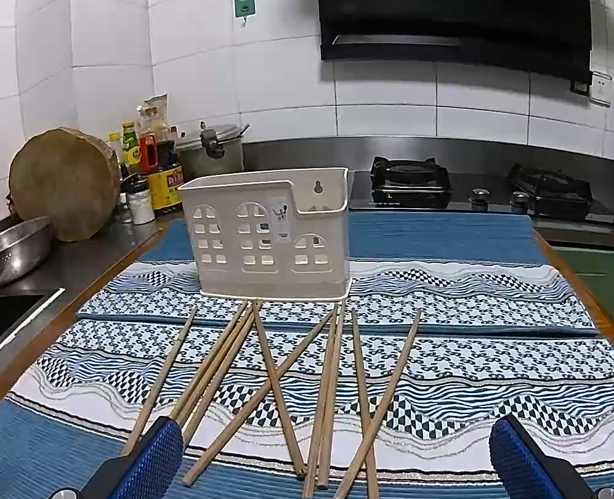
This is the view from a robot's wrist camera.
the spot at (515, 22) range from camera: 90.8 centimetres
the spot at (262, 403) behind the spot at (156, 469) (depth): 22.0 centimetres
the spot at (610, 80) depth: 94.5 centimetres
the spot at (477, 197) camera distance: 83.9 centimetres
